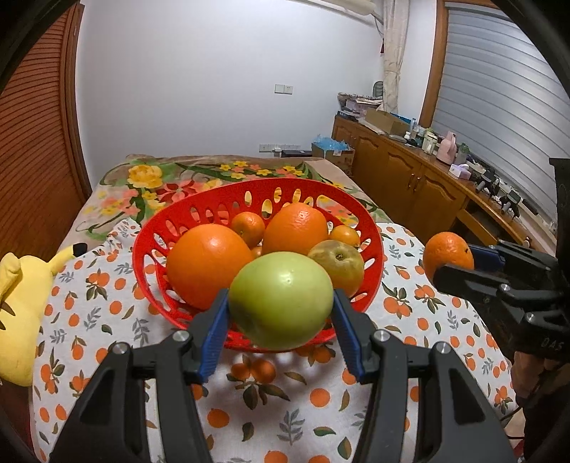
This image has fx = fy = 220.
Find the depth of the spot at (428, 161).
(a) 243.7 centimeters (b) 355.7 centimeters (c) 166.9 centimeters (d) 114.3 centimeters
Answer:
d
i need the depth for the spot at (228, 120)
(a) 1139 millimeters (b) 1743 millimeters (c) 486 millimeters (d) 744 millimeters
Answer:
b
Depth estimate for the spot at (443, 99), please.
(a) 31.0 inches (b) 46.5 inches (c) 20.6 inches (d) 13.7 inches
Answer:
b
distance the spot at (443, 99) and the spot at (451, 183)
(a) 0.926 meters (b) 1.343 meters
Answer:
a
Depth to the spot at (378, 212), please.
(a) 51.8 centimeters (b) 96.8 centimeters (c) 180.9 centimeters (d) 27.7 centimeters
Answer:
b
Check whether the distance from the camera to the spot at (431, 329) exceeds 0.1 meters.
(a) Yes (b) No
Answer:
a
